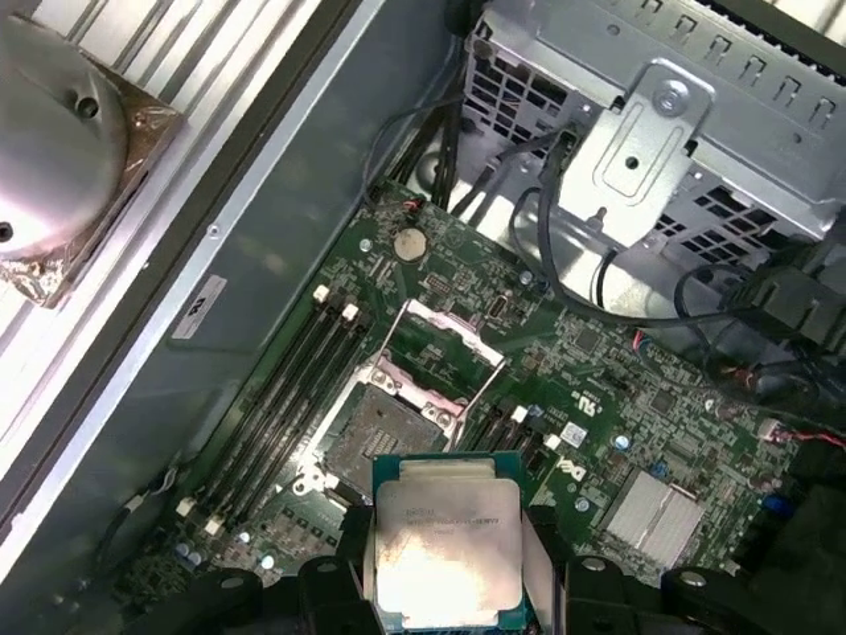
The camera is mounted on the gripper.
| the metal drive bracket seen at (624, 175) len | 3.4 inches. |
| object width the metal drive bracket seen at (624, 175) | 1.8 inches. |
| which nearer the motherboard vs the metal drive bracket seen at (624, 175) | The metal drive bracket. |
